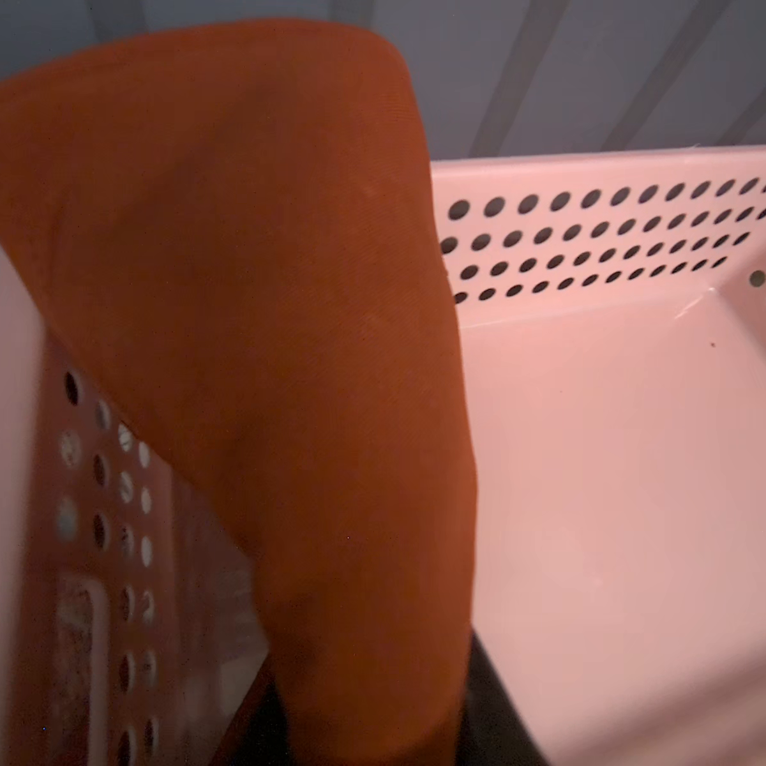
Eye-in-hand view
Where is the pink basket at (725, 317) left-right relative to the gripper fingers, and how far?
right by 18.3 centimeters
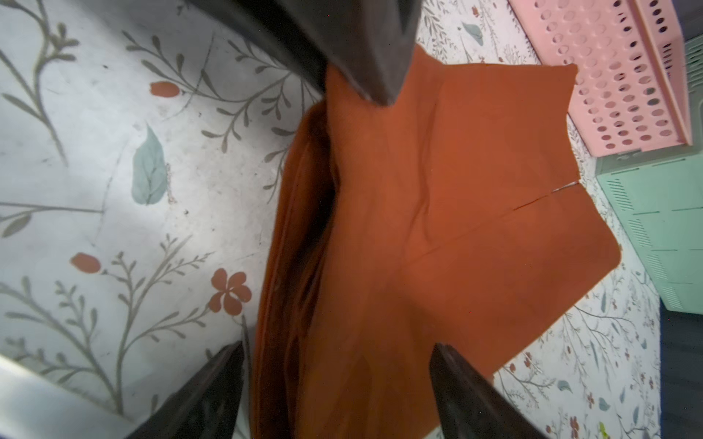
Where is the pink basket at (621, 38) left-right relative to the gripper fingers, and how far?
right by 29.4 centimeters
